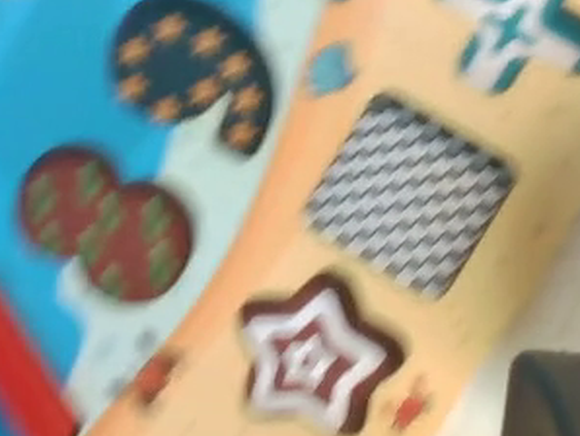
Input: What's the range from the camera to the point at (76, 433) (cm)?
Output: 24.7 centimetres.
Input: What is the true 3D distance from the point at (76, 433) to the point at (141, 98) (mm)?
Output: 73 millimetres.
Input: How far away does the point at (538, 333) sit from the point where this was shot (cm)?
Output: 25.0 centimetres.
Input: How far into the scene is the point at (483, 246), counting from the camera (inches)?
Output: 9.9 inches.
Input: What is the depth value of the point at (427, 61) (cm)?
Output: 25.6 centimetres.
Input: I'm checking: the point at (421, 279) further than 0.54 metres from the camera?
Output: No.
